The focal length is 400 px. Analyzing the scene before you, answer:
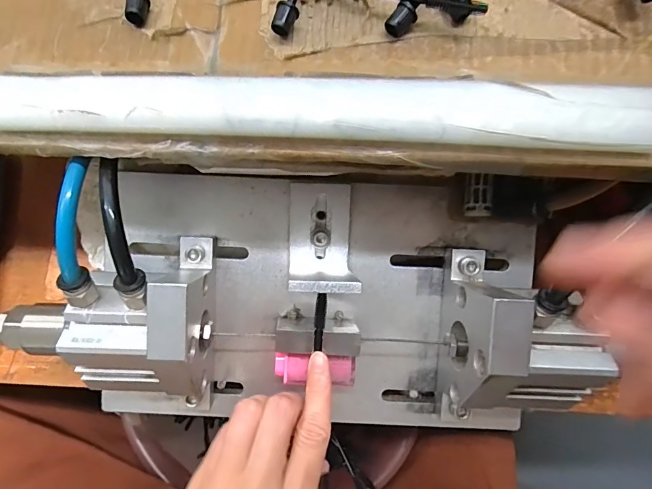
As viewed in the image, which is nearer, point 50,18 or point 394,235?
point 50,18

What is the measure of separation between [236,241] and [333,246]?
0.06 metres

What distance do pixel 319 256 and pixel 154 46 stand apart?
0.480ft

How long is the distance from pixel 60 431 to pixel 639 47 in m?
0.49

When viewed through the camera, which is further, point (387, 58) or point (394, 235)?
point (394, 235)

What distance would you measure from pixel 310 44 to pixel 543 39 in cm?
10.6

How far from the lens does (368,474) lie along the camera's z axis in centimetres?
43.8

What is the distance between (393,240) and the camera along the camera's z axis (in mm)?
263

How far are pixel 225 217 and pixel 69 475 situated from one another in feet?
0.96

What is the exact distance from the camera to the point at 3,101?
0.547 ft

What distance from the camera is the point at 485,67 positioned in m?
0.19

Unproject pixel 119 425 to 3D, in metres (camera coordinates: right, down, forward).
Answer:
(-0.226, 0.198, 0.423)

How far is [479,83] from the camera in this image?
172 mm

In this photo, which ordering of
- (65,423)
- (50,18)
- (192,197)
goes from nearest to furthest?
(50,18) → (192,197) → (65,423)

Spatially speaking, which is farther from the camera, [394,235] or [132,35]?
[394,235]

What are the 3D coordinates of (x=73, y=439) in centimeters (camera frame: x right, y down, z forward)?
(-23.4, 18.0, 35.5)

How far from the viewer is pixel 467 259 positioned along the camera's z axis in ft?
0.82

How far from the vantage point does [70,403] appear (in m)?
0.40

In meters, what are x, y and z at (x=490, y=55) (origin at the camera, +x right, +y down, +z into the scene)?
(0.074, -0.086, 0.189)

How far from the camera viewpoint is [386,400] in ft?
0.89

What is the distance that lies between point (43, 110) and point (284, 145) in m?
0.11

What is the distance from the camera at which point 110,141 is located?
17.5 centimetres

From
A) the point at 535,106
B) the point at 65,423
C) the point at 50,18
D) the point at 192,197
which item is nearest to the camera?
the point at 535,106
